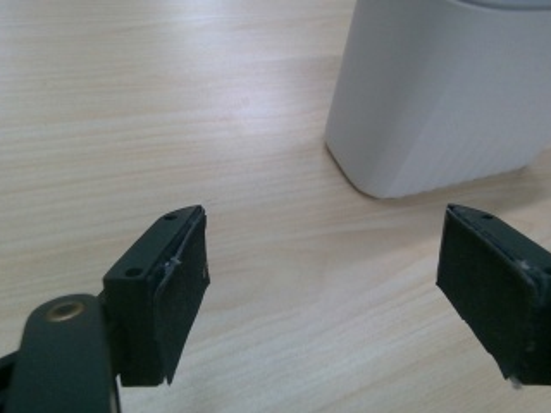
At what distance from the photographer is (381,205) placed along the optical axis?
0.212 metres

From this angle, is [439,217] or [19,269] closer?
[19,269]

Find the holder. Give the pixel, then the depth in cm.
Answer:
[465,95], 16.0 cm

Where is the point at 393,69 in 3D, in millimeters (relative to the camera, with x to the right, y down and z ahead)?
(51, -60, 160)

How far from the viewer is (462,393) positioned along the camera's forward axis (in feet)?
0.498

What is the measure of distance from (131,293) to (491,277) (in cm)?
7.2

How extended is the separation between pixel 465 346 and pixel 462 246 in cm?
10.2

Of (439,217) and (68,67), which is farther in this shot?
(68,67)

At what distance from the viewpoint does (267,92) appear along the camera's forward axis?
267mm

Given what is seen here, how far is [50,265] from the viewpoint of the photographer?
16.4 centimetres

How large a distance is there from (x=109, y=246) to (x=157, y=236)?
0.340ft

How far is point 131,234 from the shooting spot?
0.588 ft

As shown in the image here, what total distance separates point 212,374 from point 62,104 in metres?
0.187

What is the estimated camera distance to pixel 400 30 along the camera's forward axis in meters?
0.150

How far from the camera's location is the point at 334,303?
0.558 feet

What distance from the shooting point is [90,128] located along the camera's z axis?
221 mm

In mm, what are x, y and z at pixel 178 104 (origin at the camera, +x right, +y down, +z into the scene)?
(-63, -67, 245)

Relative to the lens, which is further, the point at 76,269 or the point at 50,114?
the point at 50,114
